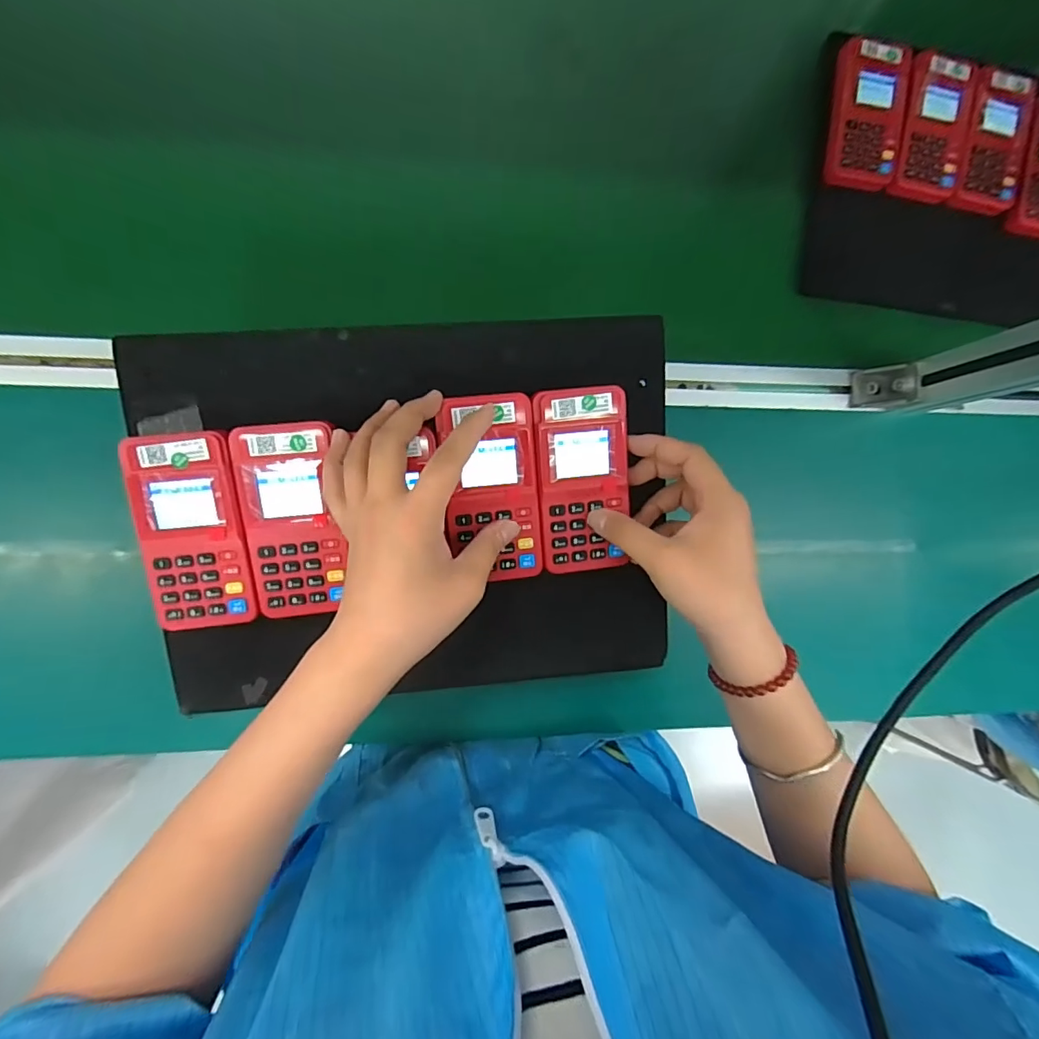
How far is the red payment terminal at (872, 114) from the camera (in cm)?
45.4
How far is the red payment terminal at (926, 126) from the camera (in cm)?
46.2
